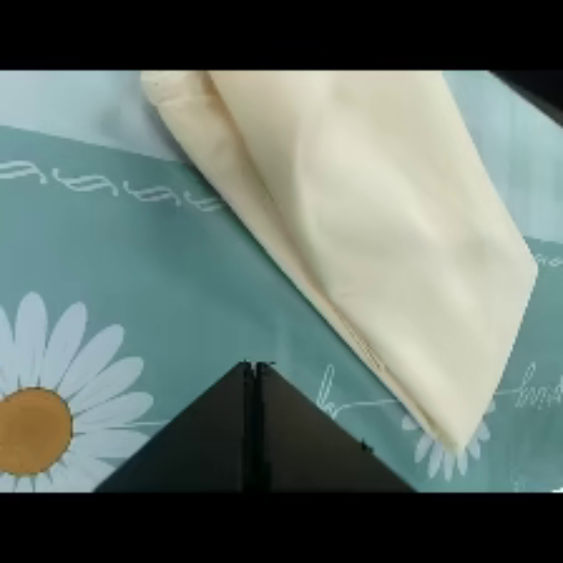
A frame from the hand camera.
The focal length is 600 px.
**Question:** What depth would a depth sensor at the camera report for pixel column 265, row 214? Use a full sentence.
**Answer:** The camera is separated from pixel column 265, row 214 by 345 millimeters.

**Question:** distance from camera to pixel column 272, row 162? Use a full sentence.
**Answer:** The distance from the camera to pixel column 272, row 162 is 338 millimeters.

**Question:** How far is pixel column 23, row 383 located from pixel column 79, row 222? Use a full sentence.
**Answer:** The segment joining pixel column 23, row 383 and pixel column 79, row 222 has a length of 76 millimeters.

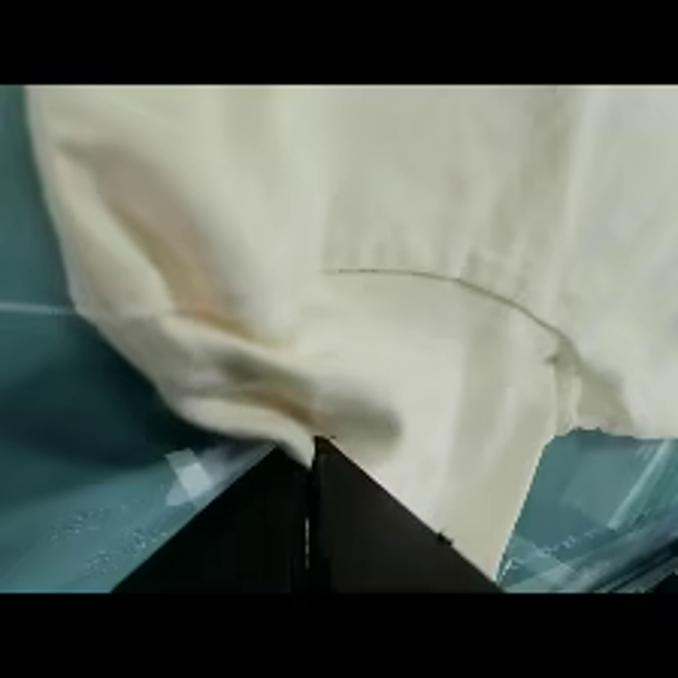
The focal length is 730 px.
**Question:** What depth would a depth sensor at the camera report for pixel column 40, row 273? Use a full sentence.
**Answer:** The camera is separated from pixel column 40, row 273 by 106 millimeters.

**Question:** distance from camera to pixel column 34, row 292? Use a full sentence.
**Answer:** The distance from the camera to pixel column 34, row 292 is 107 millimeters.

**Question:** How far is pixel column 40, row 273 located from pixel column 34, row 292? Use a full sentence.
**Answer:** The segment joining pixel column 40, row 273 and pixel column 34, row 292 has a length of 3 millimeters.

